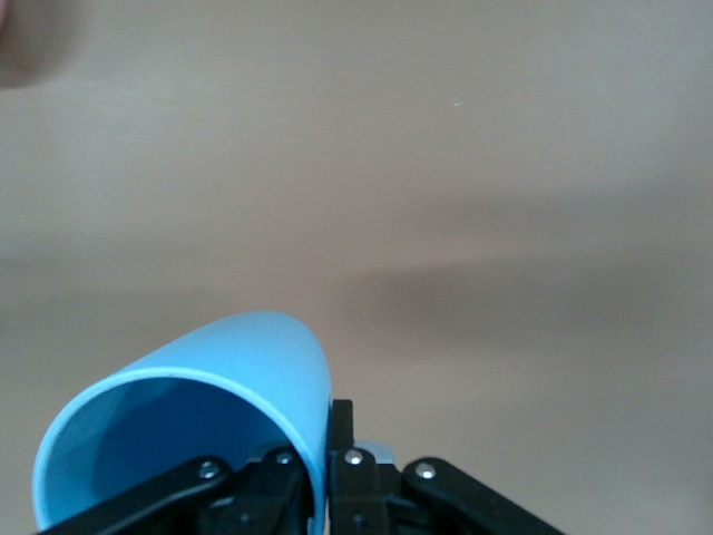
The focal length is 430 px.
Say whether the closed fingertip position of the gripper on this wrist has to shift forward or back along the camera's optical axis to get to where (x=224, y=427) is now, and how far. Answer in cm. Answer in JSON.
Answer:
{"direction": "forward", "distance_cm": 4.2}

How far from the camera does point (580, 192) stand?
1.122 feet

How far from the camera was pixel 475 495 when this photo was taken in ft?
0.328

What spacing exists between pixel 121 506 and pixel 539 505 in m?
0.450

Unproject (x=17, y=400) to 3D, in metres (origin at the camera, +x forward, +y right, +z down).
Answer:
(0.407, -0.326, 0.125)

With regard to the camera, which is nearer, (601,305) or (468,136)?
(468,136)

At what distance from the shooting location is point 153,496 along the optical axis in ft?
0.327

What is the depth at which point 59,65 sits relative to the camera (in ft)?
1.056

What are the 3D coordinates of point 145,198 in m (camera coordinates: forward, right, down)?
(0.350, -0.175, -0.057)

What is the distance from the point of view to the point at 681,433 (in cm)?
40.4

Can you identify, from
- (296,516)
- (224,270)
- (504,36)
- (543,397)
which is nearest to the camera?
(296,516)

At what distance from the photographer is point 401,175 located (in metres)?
0.341

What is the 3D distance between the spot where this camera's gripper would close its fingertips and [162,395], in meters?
0.074

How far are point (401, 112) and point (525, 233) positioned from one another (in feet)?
0.459

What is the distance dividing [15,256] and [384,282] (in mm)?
318

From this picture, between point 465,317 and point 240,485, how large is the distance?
291mm

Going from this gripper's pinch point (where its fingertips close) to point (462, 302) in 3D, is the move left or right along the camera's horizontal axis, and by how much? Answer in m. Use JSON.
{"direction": "right", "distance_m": 0.100}

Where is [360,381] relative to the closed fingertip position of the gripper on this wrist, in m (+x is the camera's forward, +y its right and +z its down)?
(0.230, 0.012, 0.043)

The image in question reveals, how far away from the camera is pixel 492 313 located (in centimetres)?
37.3

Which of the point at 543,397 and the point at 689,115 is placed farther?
the point at 543,397

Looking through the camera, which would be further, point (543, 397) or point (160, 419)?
point (543, 397)

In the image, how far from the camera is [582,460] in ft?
1.362

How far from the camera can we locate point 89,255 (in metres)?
0.365

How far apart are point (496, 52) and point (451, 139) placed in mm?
68

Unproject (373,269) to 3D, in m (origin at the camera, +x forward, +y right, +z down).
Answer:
(0.363, 0.012, 0.000)

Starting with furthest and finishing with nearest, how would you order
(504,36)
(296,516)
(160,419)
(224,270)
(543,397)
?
(543,397) > (224,270) > (504,36) > (160,419) > (296,516)

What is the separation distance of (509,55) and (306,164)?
0.171 m
